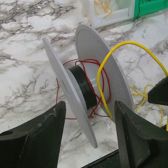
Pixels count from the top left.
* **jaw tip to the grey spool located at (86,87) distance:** 88 mm.
